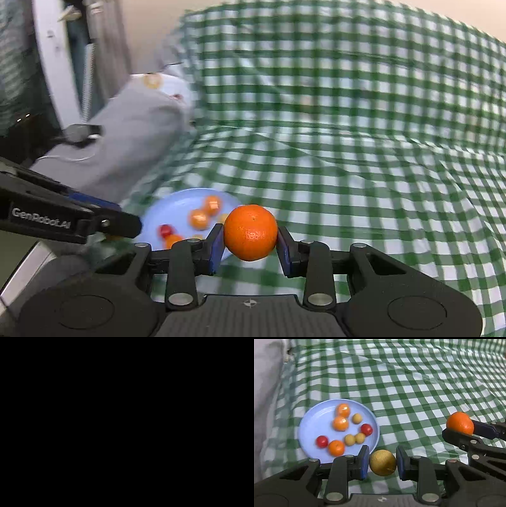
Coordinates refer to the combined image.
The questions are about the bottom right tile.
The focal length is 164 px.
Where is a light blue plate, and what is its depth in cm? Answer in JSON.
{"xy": [310, 423], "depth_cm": 38.9}
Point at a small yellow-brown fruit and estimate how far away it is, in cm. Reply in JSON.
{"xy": [382, 463], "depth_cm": 12.5}
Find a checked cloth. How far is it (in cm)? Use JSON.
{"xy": [410, 373], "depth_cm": 60.8}
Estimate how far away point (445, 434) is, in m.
0.198
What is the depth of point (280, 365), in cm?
47.7
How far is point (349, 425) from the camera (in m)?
0.417
